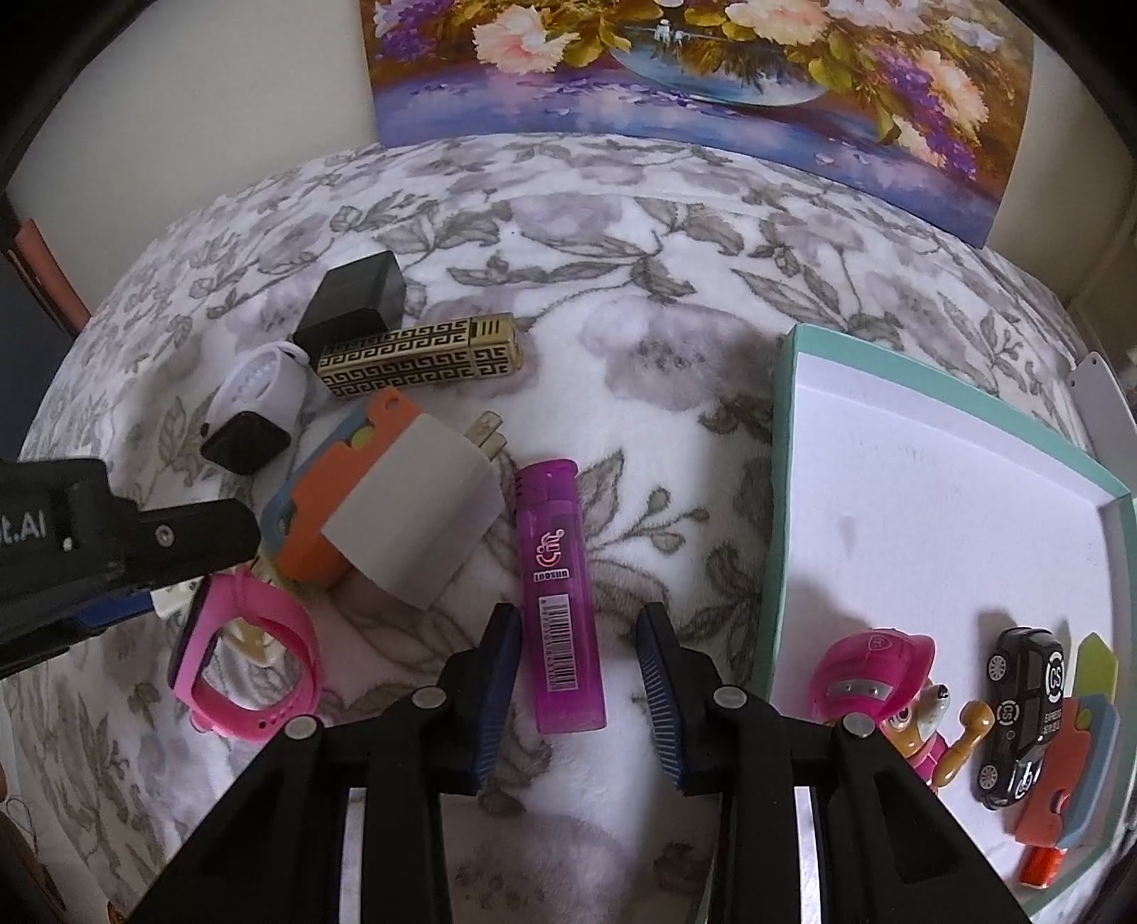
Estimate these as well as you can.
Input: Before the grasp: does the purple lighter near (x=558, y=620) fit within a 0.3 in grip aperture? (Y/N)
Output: N
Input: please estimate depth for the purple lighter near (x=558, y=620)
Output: 11.2 cm or so.
